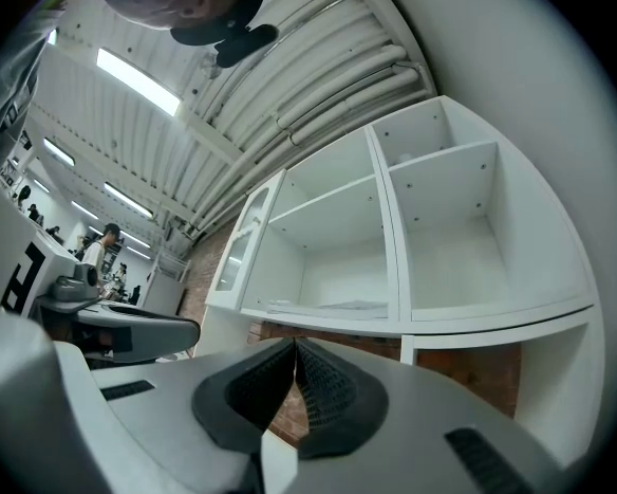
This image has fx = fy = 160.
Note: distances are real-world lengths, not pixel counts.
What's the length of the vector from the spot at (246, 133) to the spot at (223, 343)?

1.86 meters

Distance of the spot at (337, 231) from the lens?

0.54 meters

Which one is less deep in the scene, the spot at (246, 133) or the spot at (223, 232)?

The spot at (246, 133)

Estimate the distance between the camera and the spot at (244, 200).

1.80 meters

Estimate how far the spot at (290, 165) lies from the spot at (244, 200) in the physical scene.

0.78 meters

